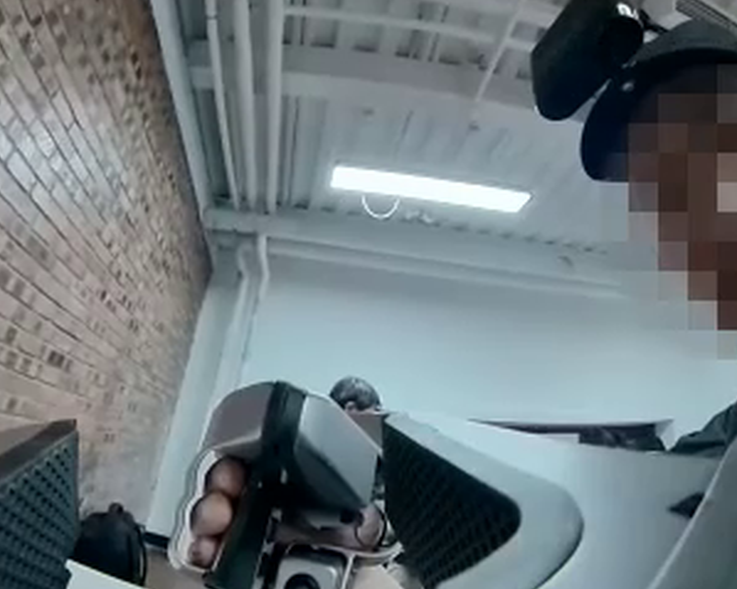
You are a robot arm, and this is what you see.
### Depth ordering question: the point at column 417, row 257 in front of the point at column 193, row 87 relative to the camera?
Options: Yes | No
No

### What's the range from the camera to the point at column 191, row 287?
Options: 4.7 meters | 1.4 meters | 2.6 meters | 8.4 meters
2.6 meters

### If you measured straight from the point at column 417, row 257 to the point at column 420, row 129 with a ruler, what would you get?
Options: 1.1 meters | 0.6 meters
1.1 meters

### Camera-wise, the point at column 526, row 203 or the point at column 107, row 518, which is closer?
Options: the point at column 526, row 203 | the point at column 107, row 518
the point at column 107, row 518

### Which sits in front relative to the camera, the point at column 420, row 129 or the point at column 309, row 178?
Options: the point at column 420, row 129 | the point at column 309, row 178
the point at column 420, row 129

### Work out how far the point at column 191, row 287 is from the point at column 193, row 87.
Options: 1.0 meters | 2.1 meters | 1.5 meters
1.5 meters

